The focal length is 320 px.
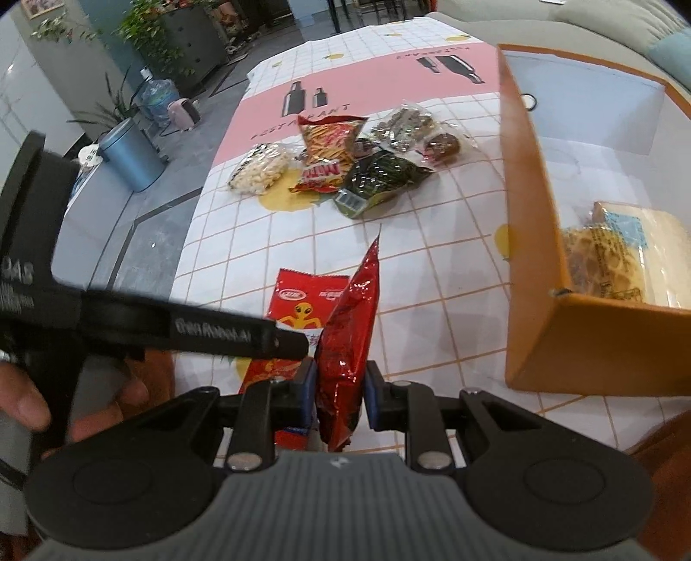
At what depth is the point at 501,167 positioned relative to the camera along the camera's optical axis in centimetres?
28.9

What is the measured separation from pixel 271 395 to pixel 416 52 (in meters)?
0.730

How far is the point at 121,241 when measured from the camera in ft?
4.323

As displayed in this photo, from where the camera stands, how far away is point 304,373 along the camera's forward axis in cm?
10.9

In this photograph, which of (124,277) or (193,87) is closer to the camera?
(124,277)

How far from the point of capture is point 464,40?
1.790 feet

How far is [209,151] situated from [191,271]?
145.7cm

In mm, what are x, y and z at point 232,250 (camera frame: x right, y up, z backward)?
(-116, 44, -338)

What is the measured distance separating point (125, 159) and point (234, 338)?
6.017 feet

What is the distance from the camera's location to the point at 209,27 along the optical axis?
2.584m

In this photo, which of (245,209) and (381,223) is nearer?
(381,223)

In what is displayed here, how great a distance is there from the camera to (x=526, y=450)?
0.055 metres

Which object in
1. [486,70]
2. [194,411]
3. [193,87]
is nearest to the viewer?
[194,411]

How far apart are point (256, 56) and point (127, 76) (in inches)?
60.69

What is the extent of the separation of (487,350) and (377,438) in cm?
9.5

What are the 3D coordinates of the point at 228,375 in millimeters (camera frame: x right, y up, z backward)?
(-93, -71, -253)

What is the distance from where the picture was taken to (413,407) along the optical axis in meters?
0.080

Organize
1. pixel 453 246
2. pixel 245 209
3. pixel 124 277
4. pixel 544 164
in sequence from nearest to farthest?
pixel 544 164 < pixel 453 246 < pixel 245 209 < pixel 124 277

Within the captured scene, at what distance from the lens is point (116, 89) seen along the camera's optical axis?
60.18 inches

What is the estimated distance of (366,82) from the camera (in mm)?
494

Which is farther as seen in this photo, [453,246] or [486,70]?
[486,70]

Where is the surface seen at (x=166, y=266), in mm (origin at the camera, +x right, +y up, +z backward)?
(-635, 87, -1062)

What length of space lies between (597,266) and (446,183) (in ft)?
0.577
